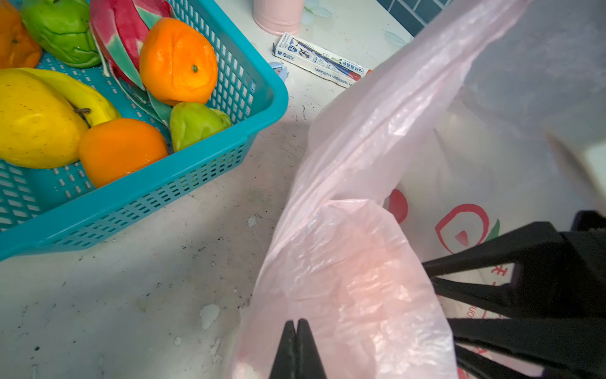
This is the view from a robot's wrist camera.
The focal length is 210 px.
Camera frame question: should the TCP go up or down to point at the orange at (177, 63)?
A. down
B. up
B.
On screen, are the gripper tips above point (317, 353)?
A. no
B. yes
B.
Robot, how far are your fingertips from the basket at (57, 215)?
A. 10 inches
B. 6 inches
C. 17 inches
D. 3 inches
B.
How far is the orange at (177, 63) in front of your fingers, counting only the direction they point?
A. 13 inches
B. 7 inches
B.
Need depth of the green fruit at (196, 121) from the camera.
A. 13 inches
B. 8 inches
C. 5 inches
B.
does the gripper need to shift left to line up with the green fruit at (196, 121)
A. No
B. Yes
B.
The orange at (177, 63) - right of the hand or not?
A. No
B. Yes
A.
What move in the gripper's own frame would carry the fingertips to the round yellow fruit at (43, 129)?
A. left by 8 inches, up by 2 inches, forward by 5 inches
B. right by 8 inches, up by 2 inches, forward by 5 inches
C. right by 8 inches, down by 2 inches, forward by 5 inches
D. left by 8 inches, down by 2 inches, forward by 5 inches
A.
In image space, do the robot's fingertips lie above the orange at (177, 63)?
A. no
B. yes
A.
